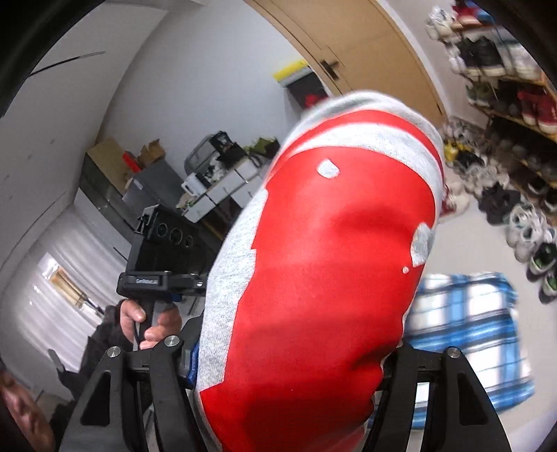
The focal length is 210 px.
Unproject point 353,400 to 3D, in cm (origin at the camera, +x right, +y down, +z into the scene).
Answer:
(2.3, 5.4, 5.7)

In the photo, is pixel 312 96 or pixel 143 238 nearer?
pixel 143 238

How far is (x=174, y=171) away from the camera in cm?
226.2

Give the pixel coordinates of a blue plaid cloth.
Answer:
(463, 330)

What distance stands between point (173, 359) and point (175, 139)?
2518 millimetres

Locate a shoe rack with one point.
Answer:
[504,69]

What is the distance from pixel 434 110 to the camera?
142.5 cm

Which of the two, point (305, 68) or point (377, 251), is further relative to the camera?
point (305, 68)

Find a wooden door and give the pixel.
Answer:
(365, 45)

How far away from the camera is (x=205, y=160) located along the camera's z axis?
1.99 metres

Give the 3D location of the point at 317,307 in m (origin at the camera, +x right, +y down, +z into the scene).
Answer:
(0.010, 0.020, 0.062)

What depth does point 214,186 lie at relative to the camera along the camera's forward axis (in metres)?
1.79

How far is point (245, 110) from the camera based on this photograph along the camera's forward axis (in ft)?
5.77

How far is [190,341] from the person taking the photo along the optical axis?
83 mm

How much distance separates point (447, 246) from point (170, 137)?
2623 mm

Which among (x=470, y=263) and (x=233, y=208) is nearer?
(x=470, y=263)

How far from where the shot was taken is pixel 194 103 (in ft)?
5.62

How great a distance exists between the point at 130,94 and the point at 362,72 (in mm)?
2529

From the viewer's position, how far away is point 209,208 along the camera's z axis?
191.9 cm

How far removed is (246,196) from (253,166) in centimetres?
27.3
